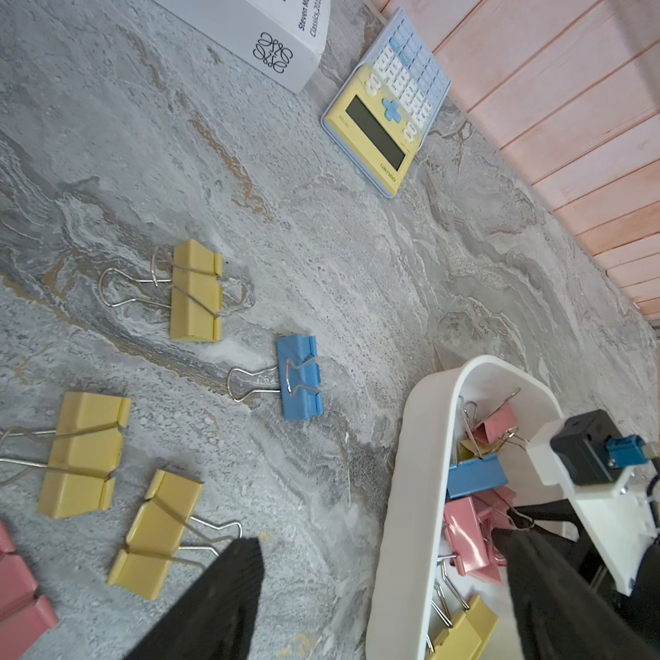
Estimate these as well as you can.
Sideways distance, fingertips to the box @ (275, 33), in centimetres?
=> 6.8 centimetres left to line up with the box @ (275, 33).
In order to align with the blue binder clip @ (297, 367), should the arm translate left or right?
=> left
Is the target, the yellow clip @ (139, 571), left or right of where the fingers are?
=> Should be left.
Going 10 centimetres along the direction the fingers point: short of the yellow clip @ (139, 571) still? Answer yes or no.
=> no
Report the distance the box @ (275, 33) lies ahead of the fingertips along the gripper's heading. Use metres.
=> 0.224 metres forward.
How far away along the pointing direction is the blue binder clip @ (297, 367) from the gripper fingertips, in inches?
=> Close to 5.3 inches.
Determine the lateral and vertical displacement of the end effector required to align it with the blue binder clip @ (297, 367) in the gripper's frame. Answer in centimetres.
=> The in-plane displacement from the gripper axis to the blue binder clip @ (297, 367) amounts to 5.4 centimetres left and 3.1 centimetres down.
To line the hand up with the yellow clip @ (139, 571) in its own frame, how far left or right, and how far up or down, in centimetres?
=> To line the gripper up with the yellow clip @ (139, 571) in its own frame, it should move 11.7 centimetres left and 8.4 centimetres down.
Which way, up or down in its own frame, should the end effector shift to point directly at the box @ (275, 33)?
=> In the gripper's own frame, pointing straight at the box @ (275, 33) requires the gripper to move up.
